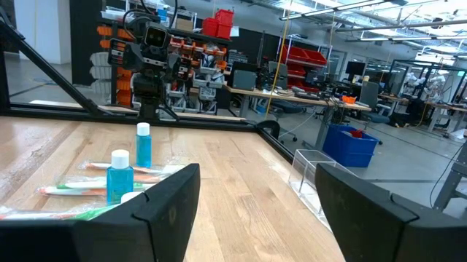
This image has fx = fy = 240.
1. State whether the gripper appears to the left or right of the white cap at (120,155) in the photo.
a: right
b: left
a
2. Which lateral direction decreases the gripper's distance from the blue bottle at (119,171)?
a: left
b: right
a
